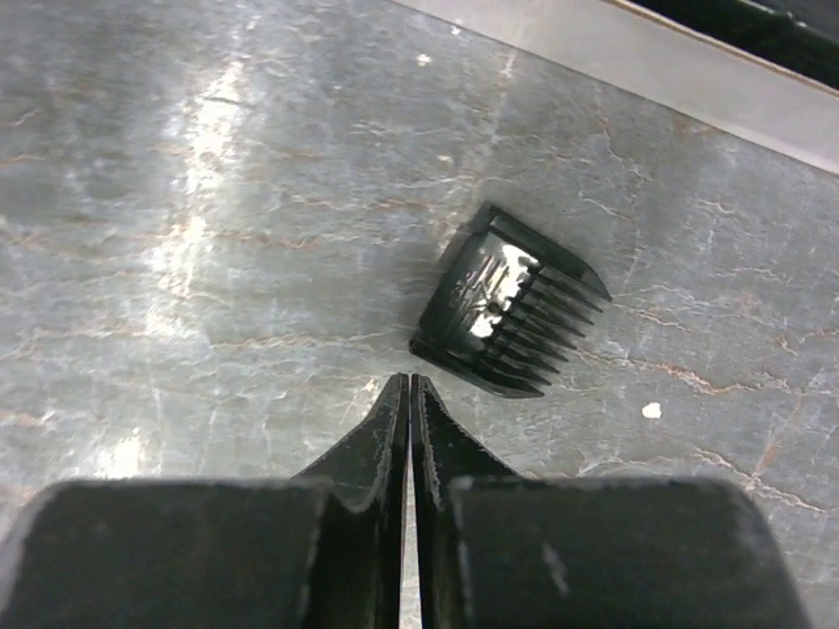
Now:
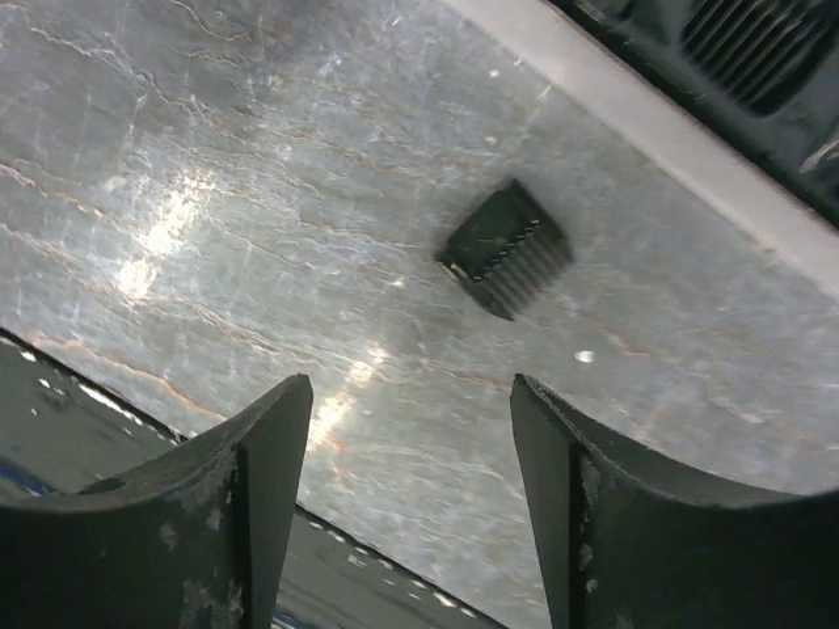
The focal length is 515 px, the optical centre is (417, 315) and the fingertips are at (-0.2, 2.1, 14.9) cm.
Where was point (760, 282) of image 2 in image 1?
out of view
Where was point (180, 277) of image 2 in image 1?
[78, 453]
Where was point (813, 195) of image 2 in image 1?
out of view
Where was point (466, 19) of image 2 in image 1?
out of view
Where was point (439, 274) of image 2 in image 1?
[422, 361]
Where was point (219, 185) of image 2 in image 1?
[84, 327]
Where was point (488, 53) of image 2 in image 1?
[406, 29]
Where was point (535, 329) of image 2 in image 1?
[576, 394]
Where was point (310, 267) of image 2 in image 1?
[245, 398]
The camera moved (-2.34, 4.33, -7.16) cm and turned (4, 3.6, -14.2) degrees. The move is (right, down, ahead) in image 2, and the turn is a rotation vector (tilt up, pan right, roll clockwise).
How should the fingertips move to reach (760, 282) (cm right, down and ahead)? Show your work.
In image 1: out of view, so can't triangulate
Depth ~ 24.7 cm
Right of the camera ~ 16.7 cm
Down from the camera ~ -1.6 cm
From the fingertips = (right, down, depth) - fingertips = (16.7, -1.6, 24.7) - (-0.2, 2.1, 14.9) = (16.9, -3.7, 9.8) cm
Between the fingers? no
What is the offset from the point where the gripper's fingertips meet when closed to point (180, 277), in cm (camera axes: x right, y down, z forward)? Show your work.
In image 1: (78, 453)
Lens distortion: small
With the camera's turn undone = (78, 453) rotated by (-4, -3.6, 14.2) degrees = (-6, 401)
Shift in x = -6 - 180 = -186 px
Pixels from centre = -6 - 417 = -423 px
Depth = (focal length * move right - pixels from centre * move ahead) / shift = (515 * (-2.34) - (-423) * (-7.16)) / (-186) = (-1205.1 - 3028.68) / (-186) = -4233.78 / (-186) = 22.8 cm
Right of the camera = (x - centre x) * depth / focal length = (180 - 417) * 22.8 / 515 = -10.5 cm
Down from the camera = (y - centre y) * depth / focal length = (277 - 315) * 22.8 / 515 = -1.7 cm
From the fingertips = (right, down, depth) - fingertips = (-10.5, -1.7, 22.8) - (-0.2, 2.1, 14.9) = (-10.3, -3.8, 7.9) cm
Between the fingers? no
